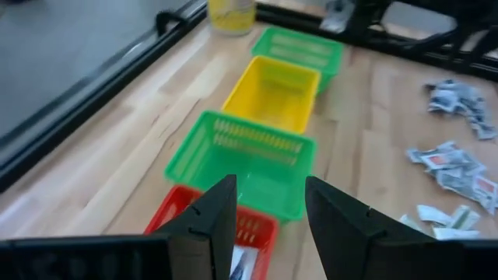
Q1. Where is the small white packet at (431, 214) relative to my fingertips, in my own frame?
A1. Right by 0.220 m / down by 0.140 m / forward by 0.173 m.

